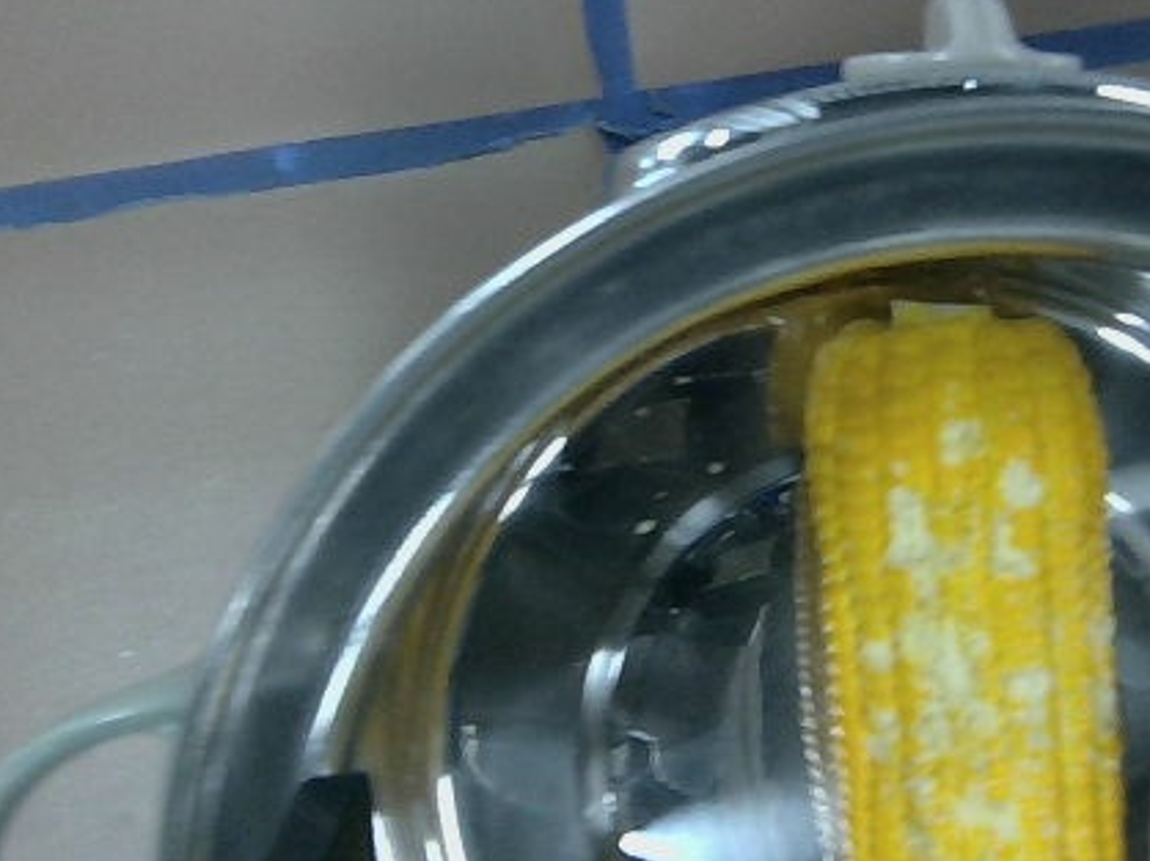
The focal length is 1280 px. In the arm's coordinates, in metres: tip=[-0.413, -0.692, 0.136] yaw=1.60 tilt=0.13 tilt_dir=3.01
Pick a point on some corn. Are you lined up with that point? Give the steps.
Corn: pixel (956, 447)
Going straight down, the gripper lands at: (712, 647)
Offset right in the image: about 0.035 m
Offset up in the image: about 0.042 m
Image right, in the arm's axes = (cos(yaw), sin(yaw)) = (cos(1.60), sin(1.60)) = (-0.029, 1.000)
Image up, in the arm's axes = (-sin(yaw), cos(yaw)) = (-1.000, -0.029)
Move = offset right * image right + offset up * image up = 0.035 * (-0.029, 1.000) + 0.042 * (-1.000, -0.029) = (-0.043, 0.034) m
Goal = tip + move = (-0.413, -0.692) + (-0.043, 0.034) = (-0.456, -0.658) m
Length of the move = sqrt((-0.043)^2 + 0.034^2) = 0.055 m
Lined up (within 0.02 m)? 0.055 >= 0.02, so no
